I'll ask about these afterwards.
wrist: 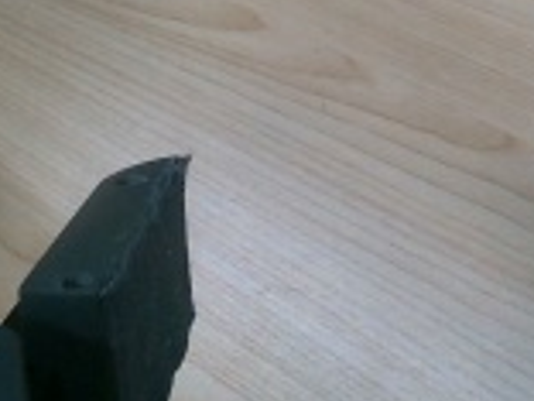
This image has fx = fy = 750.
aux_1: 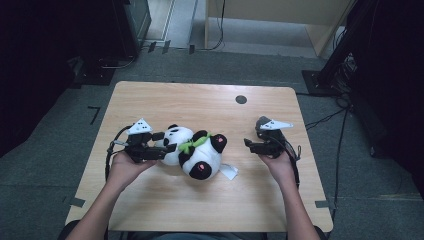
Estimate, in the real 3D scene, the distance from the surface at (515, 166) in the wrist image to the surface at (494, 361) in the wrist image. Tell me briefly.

Just about 5.3cm.

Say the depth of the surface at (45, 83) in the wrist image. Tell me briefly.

The camera is 22.5cm from the surface at (45, 83) in the wrist image.

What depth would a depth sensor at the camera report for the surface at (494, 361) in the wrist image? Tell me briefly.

About 17.0cm from the camera.

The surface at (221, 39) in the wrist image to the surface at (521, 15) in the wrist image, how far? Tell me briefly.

Just about 9.1cm.

